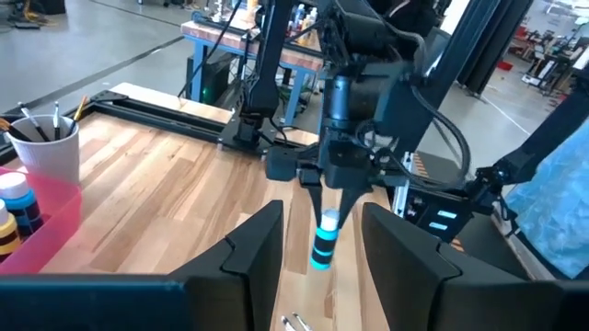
The Euclidean distance from the gripper fingertips to the bottle near (17, 194) is 43.4 centimeters.
